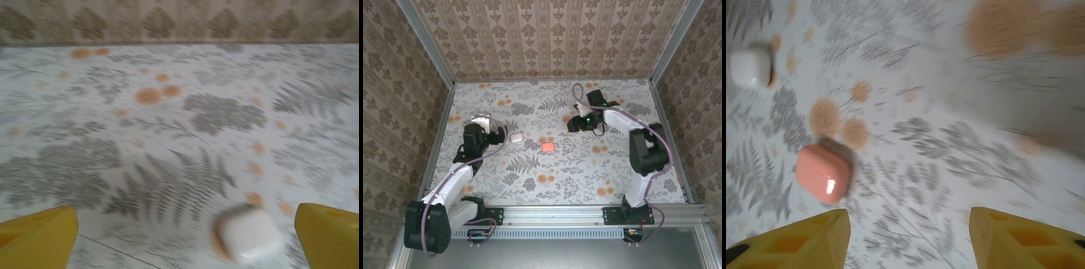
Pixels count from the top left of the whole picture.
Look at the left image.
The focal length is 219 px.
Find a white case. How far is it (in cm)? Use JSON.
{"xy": [247, 235], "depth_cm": 21.5}
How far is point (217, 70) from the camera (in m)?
0.411
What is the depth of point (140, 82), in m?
0.378
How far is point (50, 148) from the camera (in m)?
0.288
